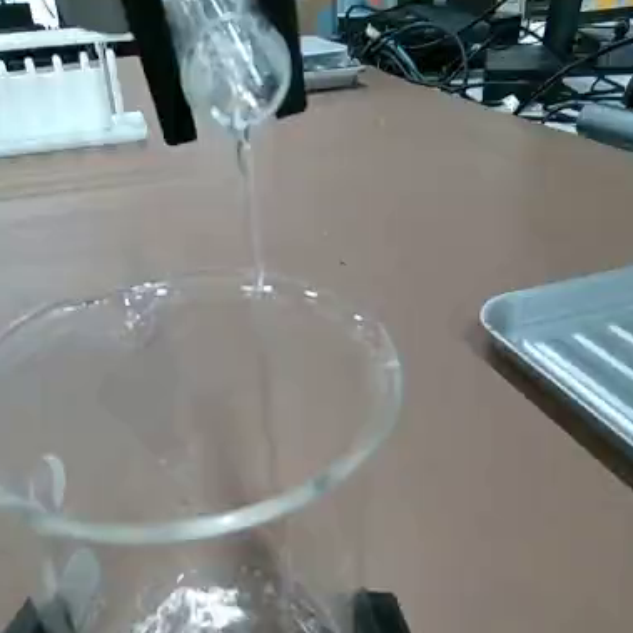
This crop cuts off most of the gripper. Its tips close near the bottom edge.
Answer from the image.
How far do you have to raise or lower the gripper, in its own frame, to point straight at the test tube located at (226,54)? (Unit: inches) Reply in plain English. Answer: Roughly 5.3 in up.
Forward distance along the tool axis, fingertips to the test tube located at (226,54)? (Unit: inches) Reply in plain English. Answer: 0.8 in more.
